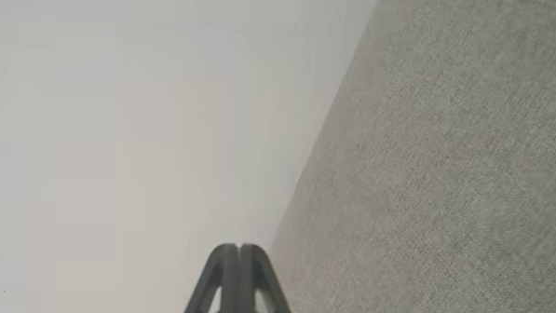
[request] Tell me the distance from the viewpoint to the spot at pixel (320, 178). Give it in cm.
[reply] About 37.0 centimeters from the camera.
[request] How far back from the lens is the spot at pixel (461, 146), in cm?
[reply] Somewhere near 21.9 centimeters.
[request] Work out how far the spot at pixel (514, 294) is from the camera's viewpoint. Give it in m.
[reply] Approximately 0.172 meters.
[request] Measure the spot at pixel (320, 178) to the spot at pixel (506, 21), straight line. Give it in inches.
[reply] Roughly 7.3 inches.
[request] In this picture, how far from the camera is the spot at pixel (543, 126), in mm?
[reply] Roughly 180 millimeters.
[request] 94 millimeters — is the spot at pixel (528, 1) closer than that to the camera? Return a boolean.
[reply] false
